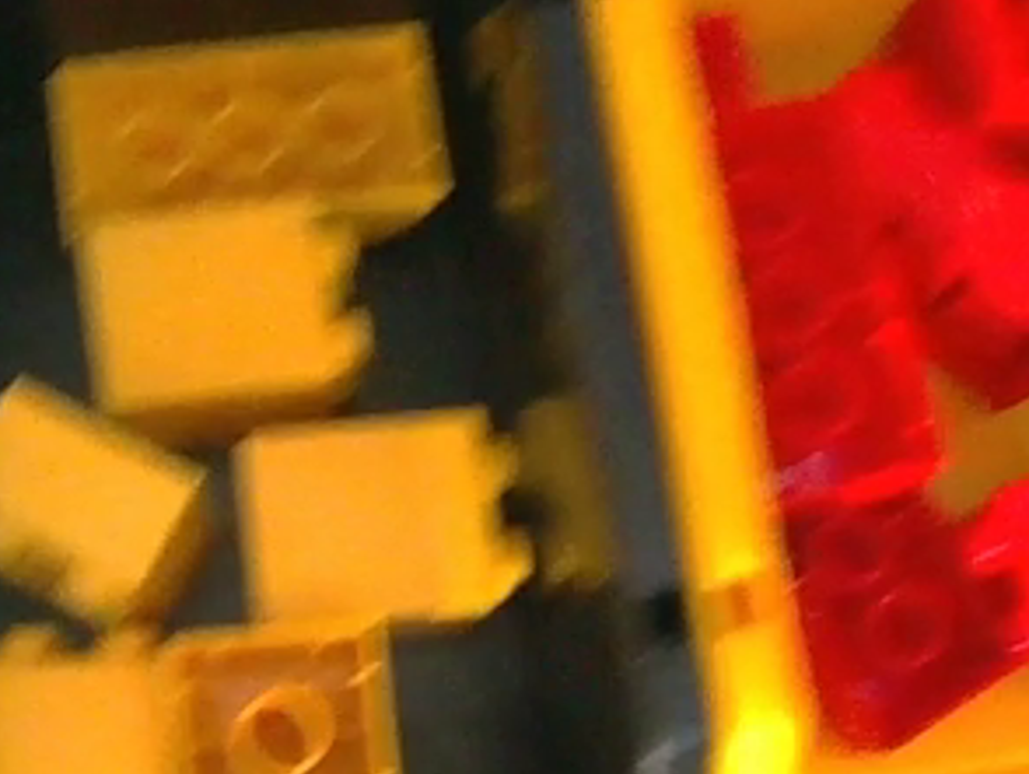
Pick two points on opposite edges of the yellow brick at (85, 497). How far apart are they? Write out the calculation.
Actual size ≈ 3.0 cm
Edges: (35, 594), (121, 429)
Apparent size = √((121 − 35)² + (594 − 429)²) = 186 px
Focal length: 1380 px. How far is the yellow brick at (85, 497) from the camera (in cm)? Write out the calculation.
Distance = focal length × actual size / apparent size = 1380 × 3.0 / 186 = 22.3 cm
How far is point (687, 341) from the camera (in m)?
0.181
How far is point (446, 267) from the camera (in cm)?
25.6
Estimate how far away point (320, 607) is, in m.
0.218
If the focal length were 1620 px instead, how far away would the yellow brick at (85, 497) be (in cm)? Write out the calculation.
Distance = focal length × actual size / apparent size = 1620 × 3.0 / 186 = 26.1 cm
